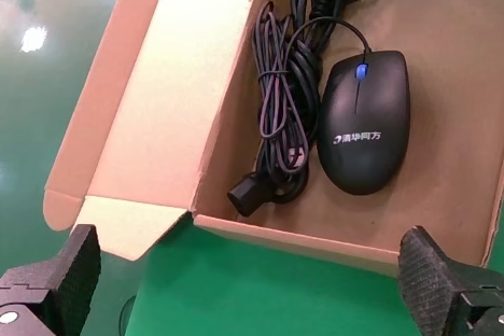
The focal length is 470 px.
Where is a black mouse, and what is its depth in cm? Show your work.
Location: (365, 125)
Endpoints: (363, 54), (363, 195)
Span in the image = 195 − 54 = 141 px
Actual span ≈ 9.3 cm
Distance = focal length × actual span / span in the image = 470 × 9.3 / 141 = 31.0 cm
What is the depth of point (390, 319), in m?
0.290
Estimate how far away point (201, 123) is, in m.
0.356
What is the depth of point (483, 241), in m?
0.275
